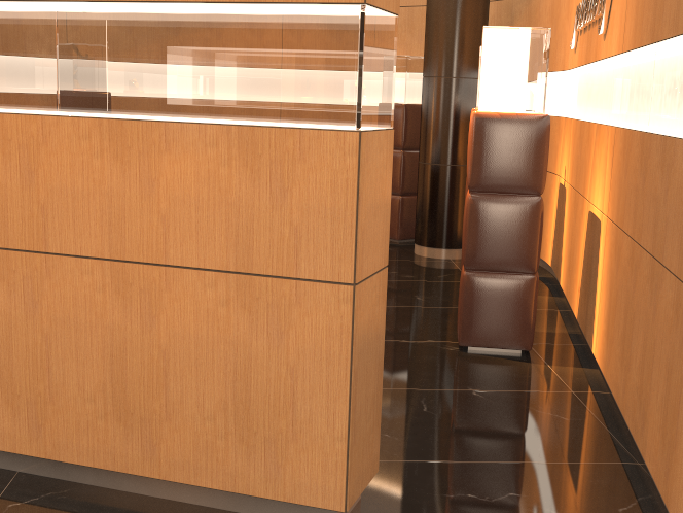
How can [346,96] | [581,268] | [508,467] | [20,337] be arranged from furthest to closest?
[581,268] → [508,467] → [20,337] → [346,96]

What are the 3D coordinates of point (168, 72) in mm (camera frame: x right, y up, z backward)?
(-603, 639, -3200)

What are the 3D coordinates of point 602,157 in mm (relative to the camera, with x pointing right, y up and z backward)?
(1597, 608, -5572)

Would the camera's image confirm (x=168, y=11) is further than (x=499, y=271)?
No

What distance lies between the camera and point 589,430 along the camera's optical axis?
444 cm

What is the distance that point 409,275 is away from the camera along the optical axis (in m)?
8.18

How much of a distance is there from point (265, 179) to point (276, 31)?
494mm

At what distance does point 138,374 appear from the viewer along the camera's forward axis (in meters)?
3.43

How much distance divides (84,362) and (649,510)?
2280mm

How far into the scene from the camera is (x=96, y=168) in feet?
11.0

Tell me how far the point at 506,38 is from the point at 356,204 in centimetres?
279

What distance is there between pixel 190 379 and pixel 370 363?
26.2 inches

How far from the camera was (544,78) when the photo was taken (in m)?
5.44

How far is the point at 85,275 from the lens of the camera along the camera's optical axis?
3.43 metres

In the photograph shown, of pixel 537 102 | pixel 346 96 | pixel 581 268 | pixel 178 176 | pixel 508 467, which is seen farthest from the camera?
pixel 581 268

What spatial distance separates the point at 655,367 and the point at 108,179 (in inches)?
89.9

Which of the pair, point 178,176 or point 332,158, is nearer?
point 332,158

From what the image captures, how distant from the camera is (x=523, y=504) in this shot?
3.59 m

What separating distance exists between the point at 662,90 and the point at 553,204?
4.39m

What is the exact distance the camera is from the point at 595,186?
5.80m

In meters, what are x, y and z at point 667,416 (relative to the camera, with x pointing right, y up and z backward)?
(1.24, -0.61, -3.45)

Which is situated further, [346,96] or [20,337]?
[20,337]

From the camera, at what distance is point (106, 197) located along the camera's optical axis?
335 cm
